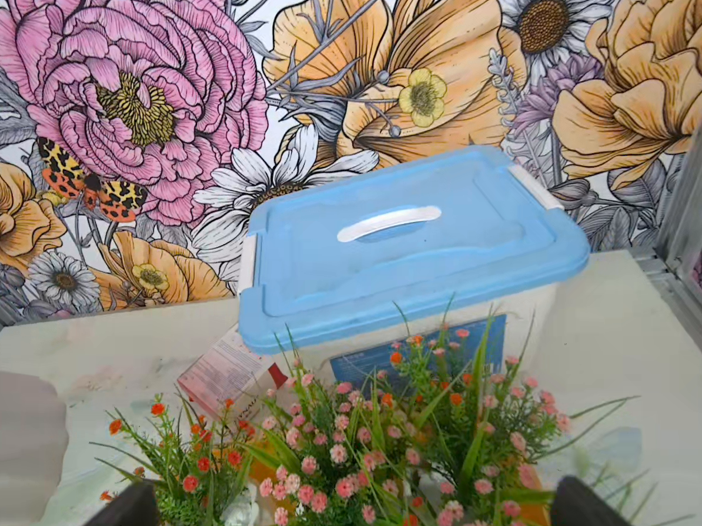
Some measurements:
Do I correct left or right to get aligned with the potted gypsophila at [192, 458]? Confirmed: left.
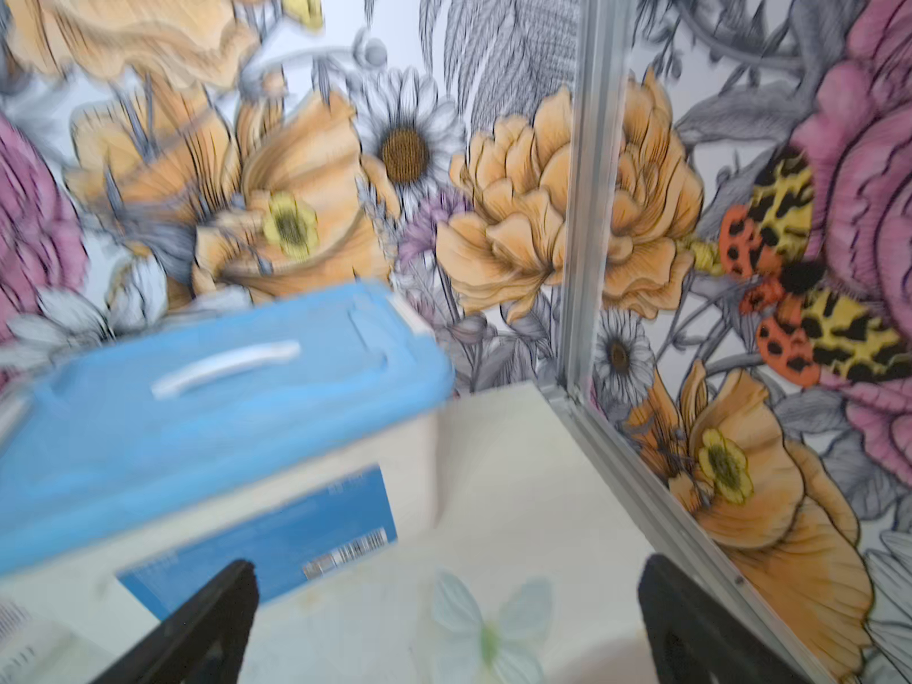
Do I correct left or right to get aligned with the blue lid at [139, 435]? Confirmed: left.
